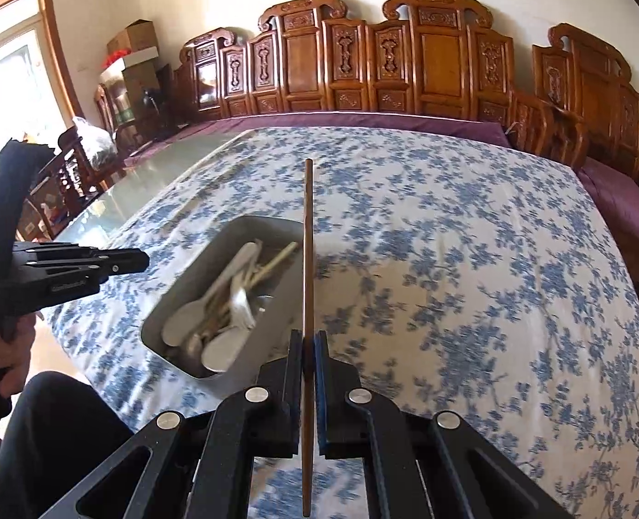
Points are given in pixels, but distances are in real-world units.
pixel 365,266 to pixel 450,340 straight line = 5.3 inches.
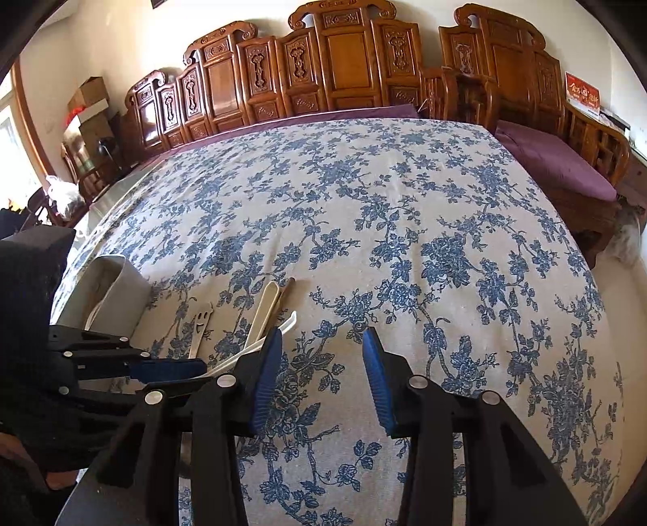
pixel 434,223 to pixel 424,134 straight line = 11.4 inches.
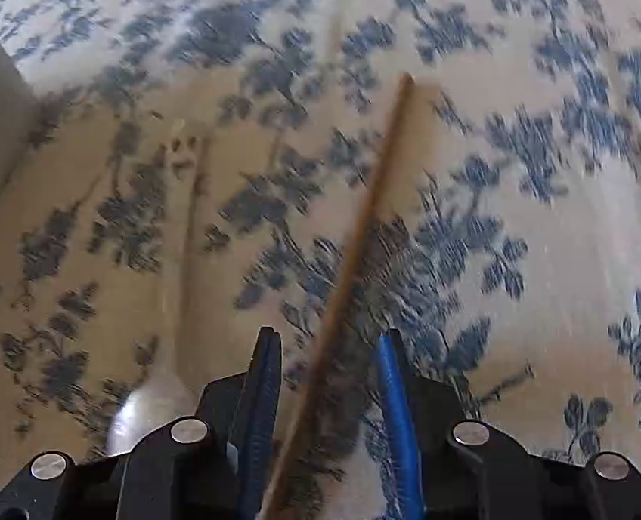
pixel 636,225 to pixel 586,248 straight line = 1.0 inches.
